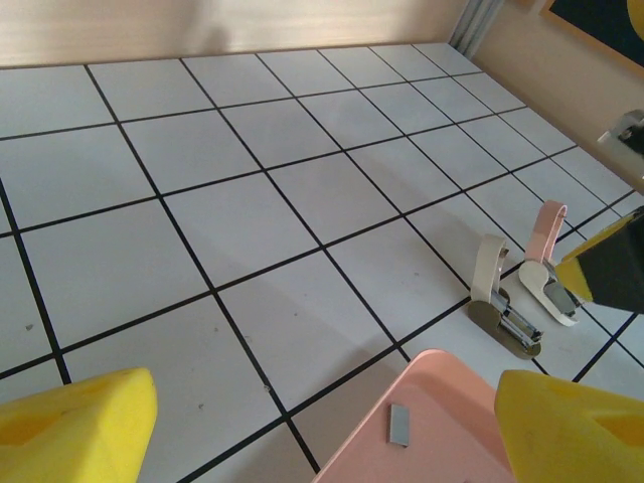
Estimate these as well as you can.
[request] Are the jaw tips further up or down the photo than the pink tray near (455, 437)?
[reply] Up
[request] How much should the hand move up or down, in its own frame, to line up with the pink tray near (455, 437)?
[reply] 6.3 in down
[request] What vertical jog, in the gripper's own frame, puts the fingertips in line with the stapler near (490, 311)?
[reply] 4.6 in down
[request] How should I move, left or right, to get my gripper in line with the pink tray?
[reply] Right
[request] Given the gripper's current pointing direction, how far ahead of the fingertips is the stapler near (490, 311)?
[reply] Approximately 7.6 in
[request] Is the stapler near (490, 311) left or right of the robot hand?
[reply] Right
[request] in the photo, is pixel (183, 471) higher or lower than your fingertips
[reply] Lower
